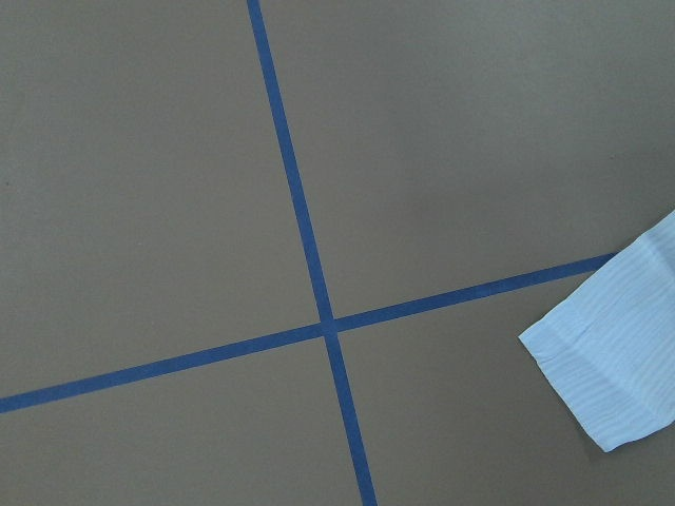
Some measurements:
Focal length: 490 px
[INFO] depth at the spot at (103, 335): 13.8 in
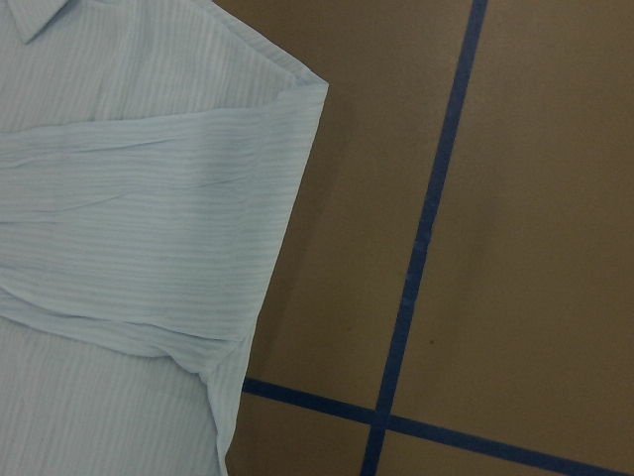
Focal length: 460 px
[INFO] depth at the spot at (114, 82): 12.7 in
